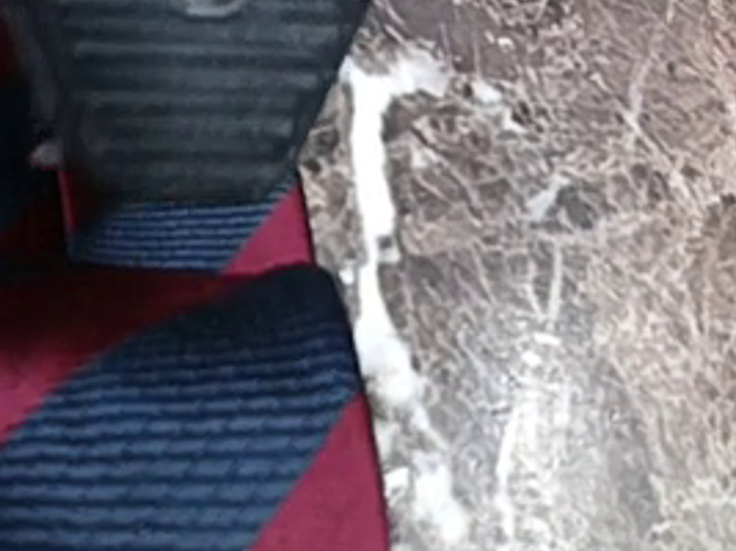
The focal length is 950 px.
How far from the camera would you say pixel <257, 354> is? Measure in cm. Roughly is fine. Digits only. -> 7
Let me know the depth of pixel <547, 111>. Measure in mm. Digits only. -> 161
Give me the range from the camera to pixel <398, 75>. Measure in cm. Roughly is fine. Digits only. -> 16
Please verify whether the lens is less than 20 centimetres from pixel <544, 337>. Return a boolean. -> True
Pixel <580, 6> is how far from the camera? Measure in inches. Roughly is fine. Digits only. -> 7
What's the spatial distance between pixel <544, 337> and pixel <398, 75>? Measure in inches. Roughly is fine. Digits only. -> 2
